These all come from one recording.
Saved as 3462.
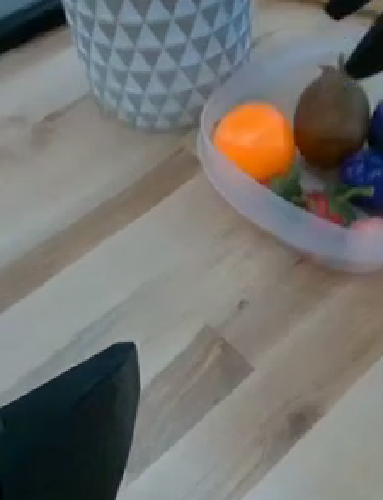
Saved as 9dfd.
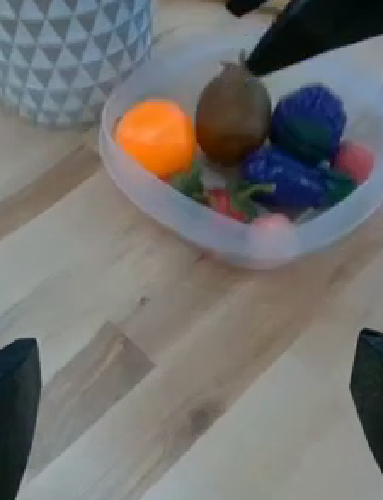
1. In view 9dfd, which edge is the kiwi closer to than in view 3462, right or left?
left
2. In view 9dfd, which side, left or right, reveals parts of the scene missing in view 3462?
right
